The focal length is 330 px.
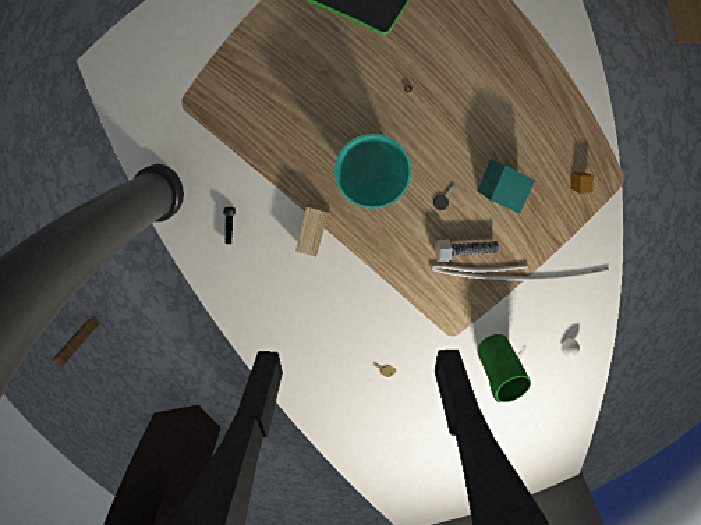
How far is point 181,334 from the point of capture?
147.5 cm

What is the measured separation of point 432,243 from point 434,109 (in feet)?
0.649

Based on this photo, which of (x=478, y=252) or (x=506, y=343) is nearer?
(x=478, y=252)

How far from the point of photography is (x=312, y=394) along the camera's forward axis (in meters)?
0.641

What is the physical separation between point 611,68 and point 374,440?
161.3 cm

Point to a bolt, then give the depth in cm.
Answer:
(463,248), 47.2 cm

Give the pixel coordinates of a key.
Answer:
[443,199]

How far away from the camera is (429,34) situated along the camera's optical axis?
0.360m

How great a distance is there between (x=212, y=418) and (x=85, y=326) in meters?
0.938

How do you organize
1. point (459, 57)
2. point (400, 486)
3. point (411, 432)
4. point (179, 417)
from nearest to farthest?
point (459, 57)
point (411, 432)
point (400, 486)
point (179, 417)

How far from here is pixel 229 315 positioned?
1.816ft

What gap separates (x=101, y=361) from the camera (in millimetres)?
1595

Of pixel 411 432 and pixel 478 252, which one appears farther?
pixel 411 432

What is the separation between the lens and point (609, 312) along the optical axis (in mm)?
561

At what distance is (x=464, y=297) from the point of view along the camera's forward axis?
537mm

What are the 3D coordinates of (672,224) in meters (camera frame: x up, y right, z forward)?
(0.221, 1.752, 1.198)

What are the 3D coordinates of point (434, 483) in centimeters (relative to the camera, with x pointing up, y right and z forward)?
(-67.8, 26.0, 84.1)

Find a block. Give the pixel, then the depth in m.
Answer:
[312,229], 0.451 m

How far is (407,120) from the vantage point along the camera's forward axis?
0.415 meters

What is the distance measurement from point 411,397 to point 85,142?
1548mm

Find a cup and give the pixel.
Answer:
[372, 171]
